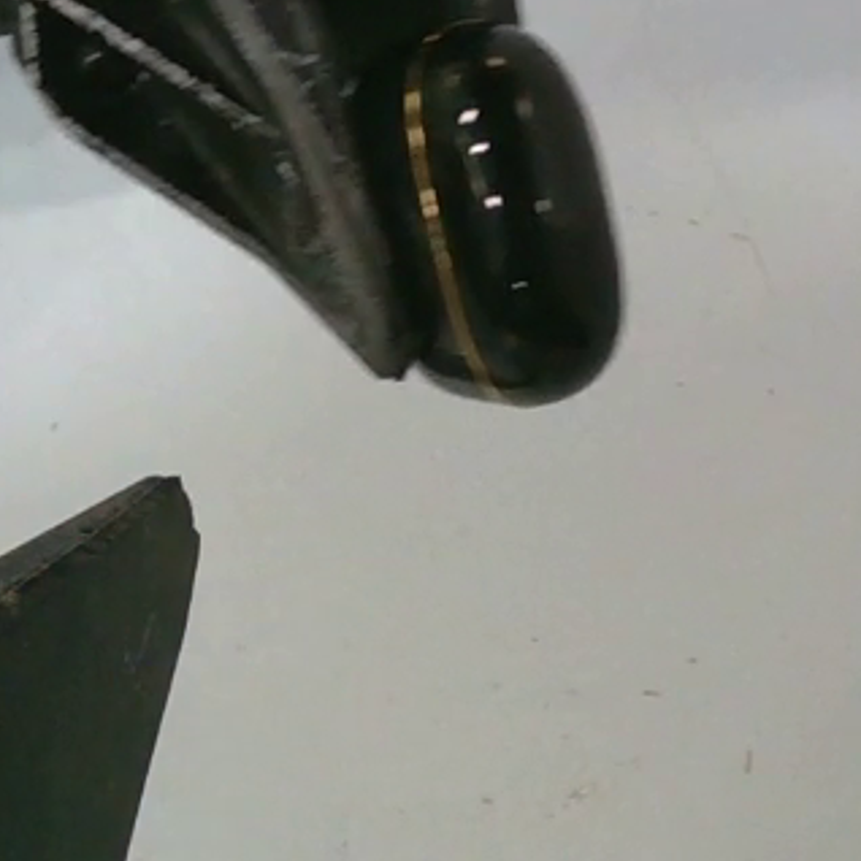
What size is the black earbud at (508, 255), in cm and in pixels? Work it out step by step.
True size ≈ 5.1 cm
Edge pixels: (449, 28), (546, 400)
Size in pixels = √((546 − 449)² + (400 − 28)²) = 384 px
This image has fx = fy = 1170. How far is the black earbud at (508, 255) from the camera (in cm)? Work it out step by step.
Depth = focal length × true size / size in pixels = 1170 × 5.1 / 384 = 15.5 cm
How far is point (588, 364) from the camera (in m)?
0.156
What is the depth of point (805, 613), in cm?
39.2
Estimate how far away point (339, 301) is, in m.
0.169
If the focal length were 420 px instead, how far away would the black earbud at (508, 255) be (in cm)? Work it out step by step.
Depth = focal length × true size / size in pixels = 420 × 5.1 / 384 = 5.6 cm
